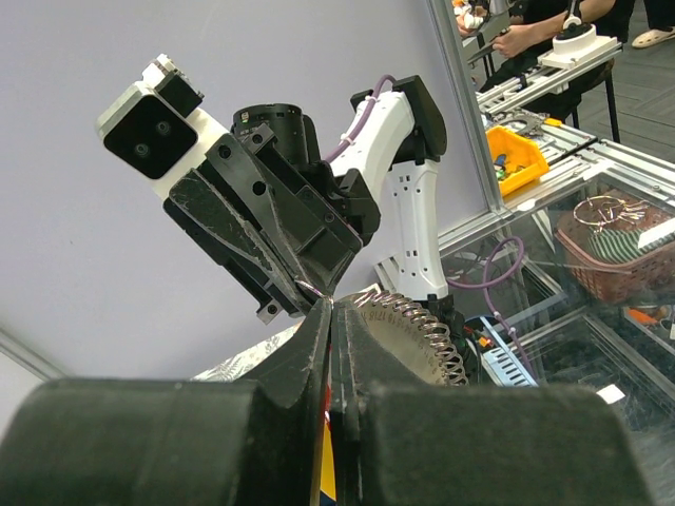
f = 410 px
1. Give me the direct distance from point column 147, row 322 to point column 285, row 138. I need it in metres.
~0.723 metres
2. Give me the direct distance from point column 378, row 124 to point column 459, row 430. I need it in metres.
~0.465 metres
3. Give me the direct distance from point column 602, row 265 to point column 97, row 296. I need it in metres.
~0.943 metres
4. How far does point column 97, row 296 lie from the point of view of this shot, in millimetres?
~832 millimetres
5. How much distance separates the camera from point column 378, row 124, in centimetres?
~46.4 centimetres
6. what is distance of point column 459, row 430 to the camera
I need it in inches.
~1.2 inches
